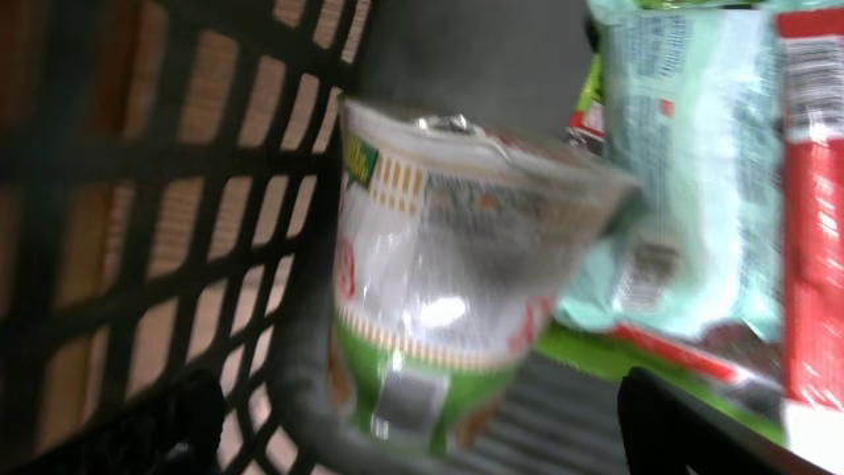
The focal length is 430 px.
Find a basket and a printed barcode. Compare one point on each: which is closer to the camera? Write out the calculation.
Basket: at (172, 137), depth ≈ 9.4 cm
Printed barcode: at (813, 53), depth ≈ 12.9 cm
Depths: 9.4 < 12.9
Closer: basket
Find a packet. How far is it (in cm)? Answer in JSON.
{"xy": [479, 206], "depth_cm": 10.3}
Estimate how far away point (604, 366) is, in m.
0.183
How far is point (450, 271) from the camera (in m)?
0.110
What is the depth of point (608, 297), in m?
0.142
